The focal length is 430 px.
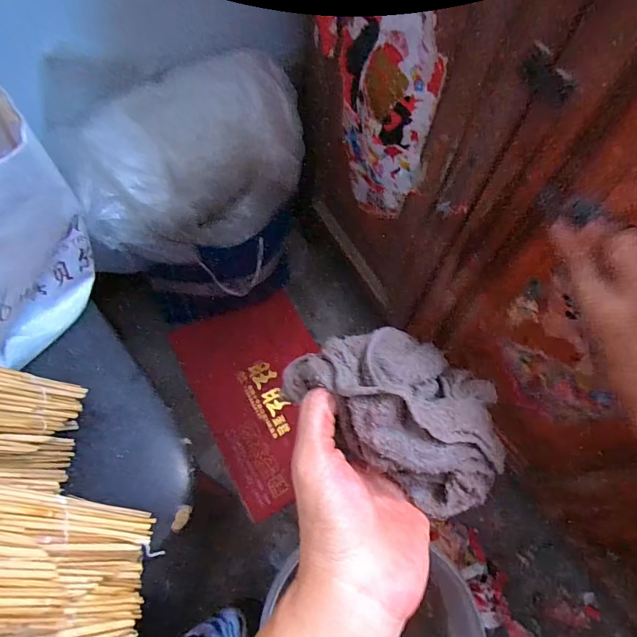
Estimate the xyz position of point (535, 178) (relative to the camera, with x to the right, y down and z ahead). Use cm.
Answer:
(18.3, -11.8, 36.5)

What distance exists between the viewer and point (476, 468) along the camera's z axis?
0.266m

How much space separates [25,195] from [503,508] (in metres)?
0.795

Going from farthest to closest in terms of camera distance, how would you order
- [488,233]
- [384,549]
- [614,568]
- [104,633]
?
[614,568]
[488,233]
[104,633]
[384,549]

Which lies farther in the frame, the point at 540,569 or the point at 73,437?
the point at 540,569

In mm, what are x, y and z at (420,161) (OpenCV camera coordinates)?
(114, -176, 485)

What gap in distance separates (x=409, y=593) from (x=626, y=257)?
25.2cm

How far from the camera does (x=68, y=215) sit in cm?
38.8

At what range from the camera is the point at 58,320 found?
1.422ft

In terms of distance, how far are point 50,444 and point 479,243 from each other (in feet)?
1.469

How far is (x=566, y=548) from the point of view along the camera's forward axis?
72.3cm

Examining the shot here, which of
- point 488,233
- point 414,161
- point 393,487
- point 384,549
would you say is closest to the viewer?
point 384,549

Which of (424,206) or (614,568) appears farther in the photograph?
(614,568)

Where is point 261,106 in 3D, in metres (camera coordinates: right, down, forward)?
(-0.065, -0.245, 0.499)

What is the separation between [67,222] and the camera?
393 millimetres

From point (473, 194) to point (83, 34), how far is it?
1.575 feet

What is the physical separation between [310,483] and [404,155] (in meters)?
0.406

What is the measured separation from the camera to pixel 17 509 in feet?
0.875

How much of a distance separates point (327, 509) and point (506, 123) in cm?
33.5

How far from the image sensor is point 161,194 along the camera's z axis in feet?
1.664

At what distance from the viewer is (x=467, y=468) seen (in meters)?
0.261

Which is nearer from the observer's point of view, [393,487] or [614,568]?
[393,487]

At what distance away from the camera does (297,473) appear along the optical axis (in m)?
0.232
